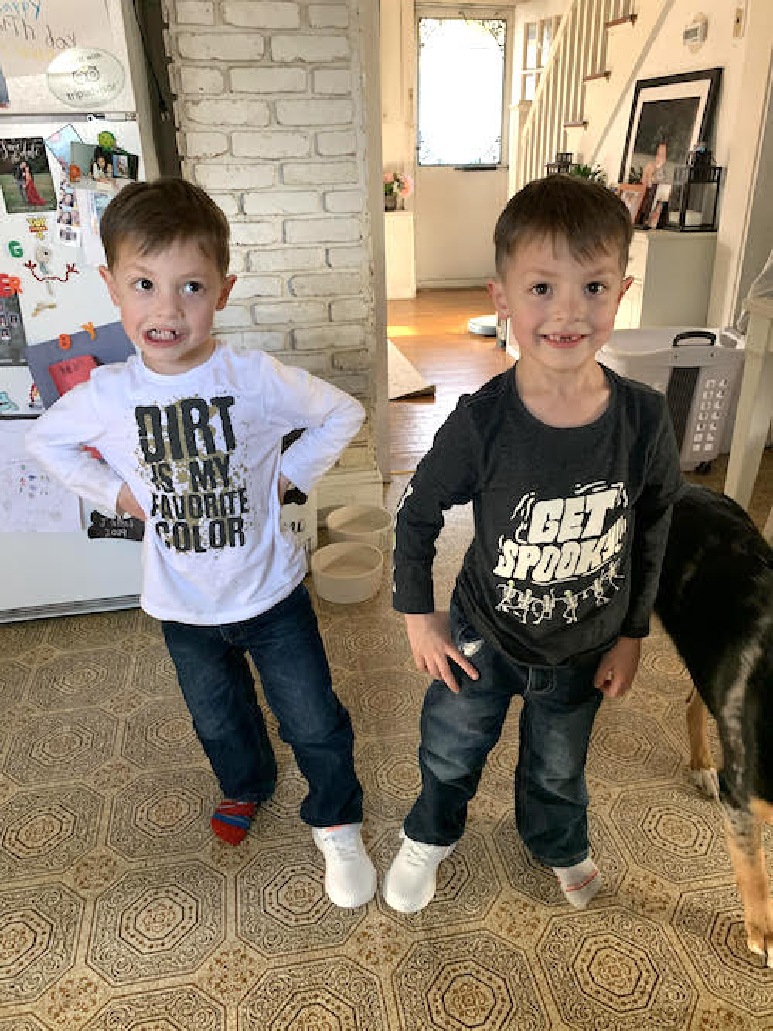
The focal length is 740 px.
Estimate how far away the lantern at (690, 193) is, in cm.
329.3
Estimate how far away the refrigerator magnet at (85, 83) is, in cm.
161.5
